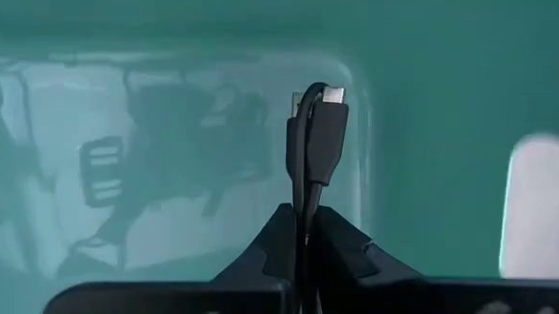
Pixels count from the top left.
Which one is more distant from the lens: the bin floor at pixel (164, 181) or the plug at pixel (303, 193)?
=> I think the bin floor.
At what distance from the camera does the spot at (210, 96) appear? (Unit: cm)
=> The camera is 15.0 cm from the spot at (210, 96).
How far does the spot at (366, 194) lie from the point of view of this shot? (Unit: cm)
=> 18.2 cm.
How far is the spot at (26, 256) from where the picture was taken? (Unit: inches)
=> 5.3 in from the camera.
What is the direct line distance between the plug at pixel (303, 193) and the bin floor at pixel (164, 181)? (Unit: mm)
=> Roughly 90 mm.
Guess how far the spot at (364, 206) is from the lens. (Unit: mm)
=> 183 mm from the camera.
